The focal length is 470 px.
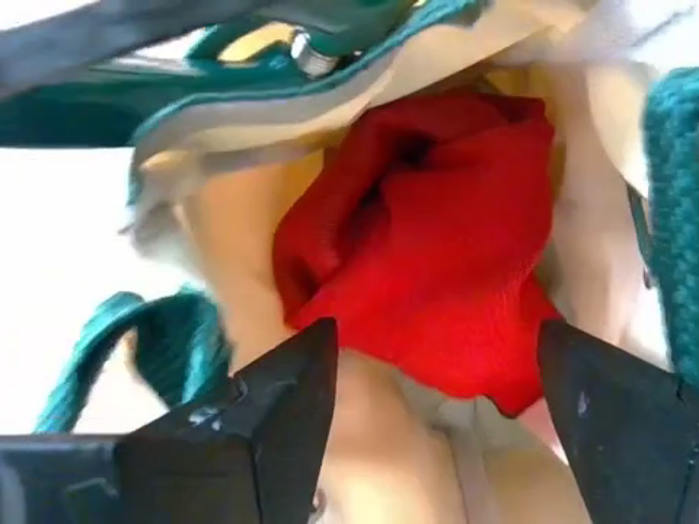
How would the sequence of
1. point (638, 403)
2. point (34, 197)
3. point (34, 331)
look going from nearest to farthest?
point (638, 403)
point (34, 197)
point (34, 331)

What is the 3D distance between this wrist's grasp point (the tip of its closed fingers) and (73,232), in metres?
0.204

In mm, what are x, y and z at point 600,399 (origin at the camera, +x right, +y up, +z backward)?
(42, -23, -74)

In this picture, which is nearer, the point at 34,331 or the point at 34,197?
the point at 34,197

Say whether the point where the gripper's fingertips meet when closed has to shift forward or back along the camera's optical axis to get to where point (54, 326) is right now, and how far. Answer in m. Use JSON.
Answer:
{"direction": "forward", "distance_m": 0.149}

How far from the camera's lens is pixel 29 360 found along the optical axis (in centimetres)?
26.6

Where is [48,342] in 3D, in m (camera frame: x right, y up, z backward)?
(-0.156, -0.042, -0.260)

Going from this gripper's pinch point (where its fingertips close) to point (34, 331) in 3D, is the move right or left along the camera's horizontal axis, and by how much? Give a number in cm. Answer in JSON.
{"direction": "left", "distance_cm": 18.3}

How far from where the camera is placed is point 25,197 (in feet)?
0.776

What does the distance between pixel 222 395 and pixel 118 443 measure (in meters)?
0.035

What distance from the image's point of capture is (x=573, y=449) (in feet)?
0.278

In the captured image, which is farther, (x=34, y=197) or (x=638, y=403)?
(x=34, y=197)

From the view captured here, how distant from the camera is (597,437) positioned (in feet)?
0.248

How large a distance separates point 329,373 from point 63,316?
21.1cm

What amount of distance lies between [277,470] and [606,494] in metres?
0.054

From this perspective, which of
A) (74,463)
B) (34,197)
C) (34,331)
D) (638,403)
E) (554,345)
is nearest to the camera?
(74,463)

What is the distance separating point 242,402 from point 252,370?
0.037ft

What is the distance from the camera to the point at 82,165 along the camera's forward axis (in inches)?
8.96

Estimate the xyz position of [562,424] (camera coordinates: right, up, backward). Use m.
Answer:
(0.042, -0.032, -0.088)

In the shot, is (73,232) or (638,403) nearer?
(638,403)

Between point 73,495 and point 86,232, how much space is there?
0.747ft

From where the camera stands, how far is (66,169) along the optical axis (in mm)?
230

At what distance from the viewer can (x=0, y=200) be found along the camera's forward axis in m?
0.239

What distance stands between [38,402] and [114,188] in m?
0.135

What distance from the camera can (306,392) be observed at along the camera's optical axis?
0.267 ft

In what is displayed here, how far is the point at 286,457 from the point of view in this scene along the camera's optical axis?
7.3 cm

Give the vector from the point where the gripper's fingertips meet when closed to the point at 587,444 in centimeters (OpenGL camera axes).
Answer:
(2.1, -1.2, 2.9)
